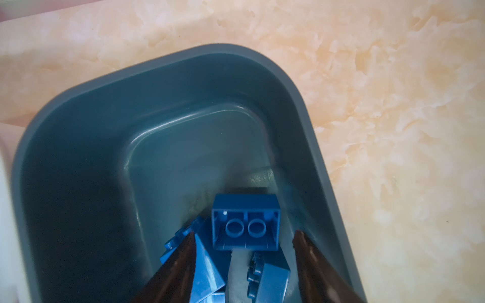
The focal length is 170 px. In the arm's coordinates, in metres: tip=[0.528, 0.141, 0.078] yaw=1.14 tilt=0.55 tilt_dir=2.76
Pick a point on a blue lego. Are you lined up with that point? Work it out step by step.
Blue lego: at (245, 223)
Going straight down, the gripper lands at: (243, 224)
Error right in the image ≈ 0.002 m
Error up in the image ≈ 0.001 m
Image right, in the arm's axes = (cos(yaw), sin(yaw)) = (cos(1.14), sin(1.14)) = (0.418, 0.909)
Image up, in the arm's axes = (-sin(yaw), cos(yaw)) = (-0.909, 0.418)
Move = error right · image right + error up · image up = 0.002 · (0.418, 0.909) + 0.001 · (-0.909, 0.418) = (0.000, 0.002) m
Target = tip + move = (0.528, 0.141) + (0.000, 0.002) = (0.528, 0.143) m
Length of the move = √(0.000² + 0.002²) = 0.002 m
Lined up (within 0.02 m)? 0.002 < 0.02, so yes
